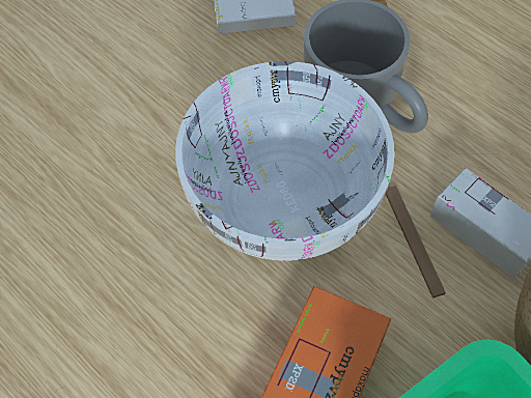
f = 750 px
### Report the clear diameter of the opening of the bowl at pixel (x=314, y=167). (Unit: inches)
5.0 inches

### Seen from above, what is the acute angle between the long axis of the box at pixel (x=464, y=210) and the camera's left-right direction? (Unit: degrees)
44°

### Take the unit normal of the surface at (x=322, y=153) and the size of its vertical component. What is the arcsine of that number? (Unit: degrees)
45°

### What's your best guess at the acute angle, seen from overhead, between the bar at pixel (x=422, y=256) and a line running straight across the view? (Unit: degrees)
72°

